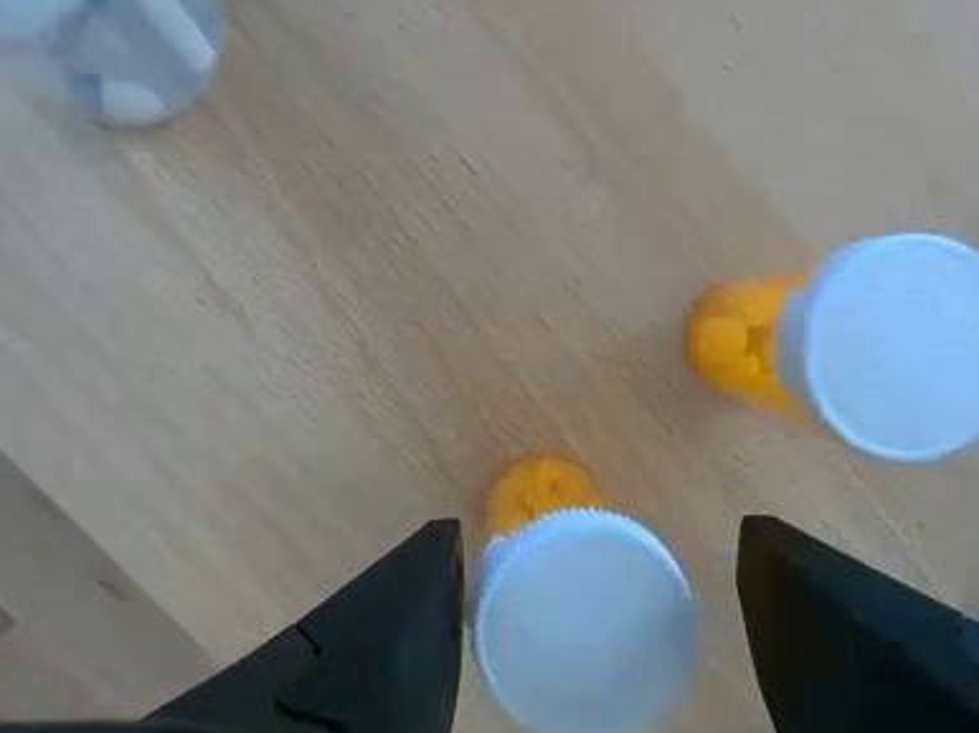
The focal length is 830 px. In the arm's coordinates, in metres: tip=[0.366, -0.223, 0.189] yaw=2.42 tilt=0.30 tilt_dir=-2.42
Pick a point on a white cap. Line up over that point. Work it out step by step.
White cap: at (584, 617)
Spot straight below the gripper: (611, 550)
Error right in the image ≈ -0.006 m
Error up in the image ≈ -0.004 m
Image right, in the arm's axes = (cos(yaw), sin(yaw)) = (cos(2.42), sin(2.42)) = (-0.751, 0.661)
Image up, in the arm's axes = (-sin(yaw), cos(yaw)) = (-0.661, -0.751)
Move = error right * image right + error up * image up = -0.006 * (-0.751, 0.661) + (-0.004) * (-0.661, -0.751) = (0.007, -0.001) m
Goal = tip + move = (0.366, -0.223) + (0.007, -0.001) = (0.373, -0.224) m
Length of the move = sqrt(0.007^2 + (-0.001)^2) = 0.007 m
Lined up already (within 0.02 m)? 0.007 < 0.02, so yes
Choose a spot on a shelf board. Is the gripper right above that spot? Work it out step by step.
Shelf board: at (343, 282)
Spot straight below the gripper: (611, 550)
Error right in the image ≈ -0.044 m
Error up in the image ≈ 0.039 m
Image right, in the arm's axes = (cos(yaw), sin(yaw)) = (cos(2.42), sin(2.42)) = (-0.751, 0.661)
Image up, in the arm's axes = (-sin(yaw), cos(yaw)) = (-0.661, -0.751)
Move = error right * image right + error up * image up = -0.044 * (-0.751, 0.661) + 0.039 * (-0.661, -0.751) = (0.007, -0.058) m
Goal = tip + move = (0.366, -0.223) + (0.007, -0.058) = (0.373, -0.281) m
Length of the move = sqrt(0.007^2 + (-0.058)^2) = 0.058 m
Lined up (within 0.02 m)? 0.058 >= 0.02, so no
